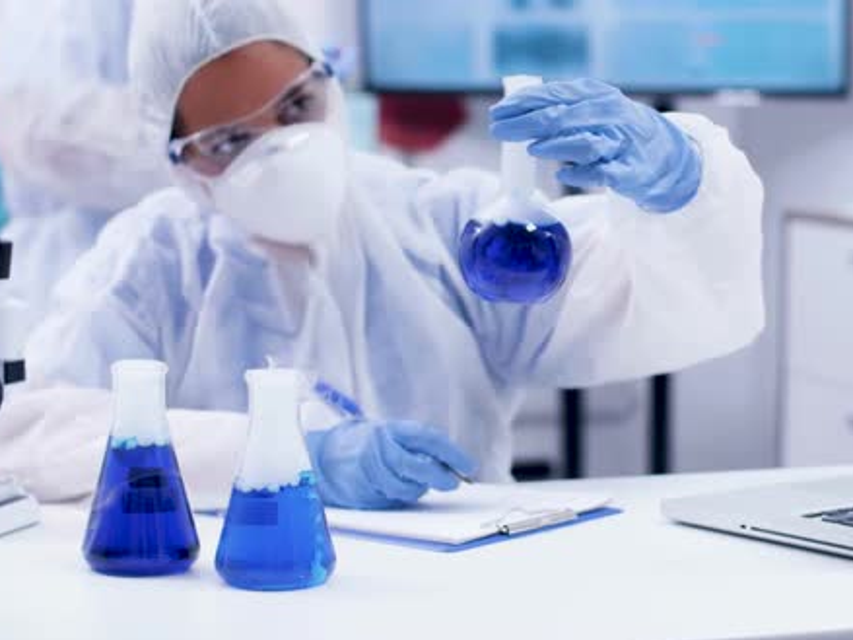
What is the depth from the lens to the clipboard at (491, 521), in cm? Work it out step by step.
Edge pixels: (326, 516), (620, 510)
Physical size parallel to the image plane ≈ 22.8 cm
Apparent size = √((620 - 326)² + (516 - 510)²) = 294 px
Focal length ≈ 1660 px
Depth = focal length × physical size / apparent size = 1660 × 22.8 / 294 = 128.7 cm
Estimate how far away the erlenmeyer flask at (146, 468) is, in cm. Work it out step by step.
Edge pixels: (141, 359), (141, 576)
Physical size parallel to the image plane ≈ 14.7 cm
Apparent size = 576 - 359 = 217 px
Depth = focal length × physical size / apparent size = 1660 × 14.7 / 217 = 112.5 cm
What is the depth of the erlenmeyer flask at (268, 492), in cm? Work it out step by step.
Edge pixels: (275, 368), (275, 591)
Physical size parallel to the image plane ≈ 14.6 cm
Apparent size = 591 - 368 = 223 px
Depth = focal length × physical size / apparent size = 1660 × 14.6 / 223 = 108.7 cm
